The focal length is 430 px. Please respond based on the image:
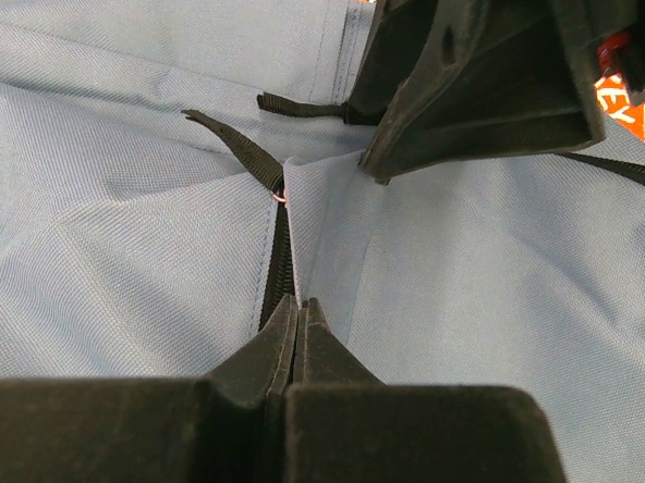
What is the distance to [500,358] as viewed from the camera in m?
0.190

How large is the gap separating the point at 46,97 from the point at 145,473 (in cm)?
21.4

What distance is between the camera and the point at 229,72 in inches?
7.91

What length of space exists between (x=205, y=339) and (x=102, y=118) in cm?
11.0

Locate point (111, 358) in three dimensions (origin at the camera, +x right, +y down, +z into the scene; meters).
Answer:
(-0.079, 0.044, 0.157)

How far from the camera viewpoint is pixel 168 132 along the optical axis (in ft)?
0.637

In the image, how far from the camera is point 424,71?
12.0 cm

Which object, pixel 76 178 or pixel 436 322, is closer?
pixel 76 178

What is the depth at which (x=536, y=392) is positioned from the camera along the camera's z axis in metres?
0.187

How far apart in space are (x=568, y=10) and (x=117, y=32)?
191 millimetres

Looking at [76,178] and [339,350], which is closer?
[339,350]

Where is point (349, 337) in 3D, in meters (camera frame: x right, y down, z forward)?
(0.011, 0.042, 0.183)

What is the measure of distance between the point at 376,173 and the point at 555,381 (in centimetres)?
12.3

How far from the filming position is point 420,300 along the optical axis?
192 mm

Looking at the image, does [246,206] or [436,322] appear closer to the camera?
[246,206]

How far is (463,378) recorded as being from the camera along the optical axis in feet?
0.619

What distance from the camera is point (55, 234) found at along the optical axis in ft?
0.538

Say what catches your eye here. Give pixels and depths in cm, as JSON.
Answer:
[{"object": "black zipper", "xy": [276, 273], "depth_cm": 15.5}]
